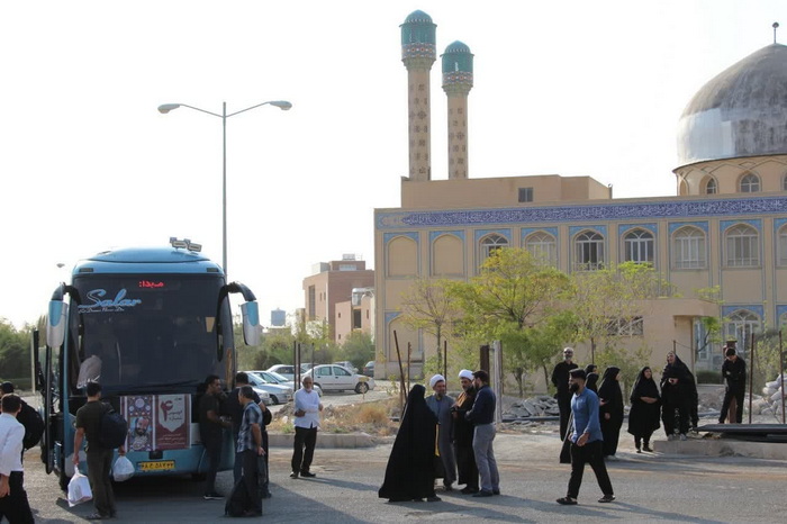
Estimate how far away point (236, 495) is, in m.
11.703
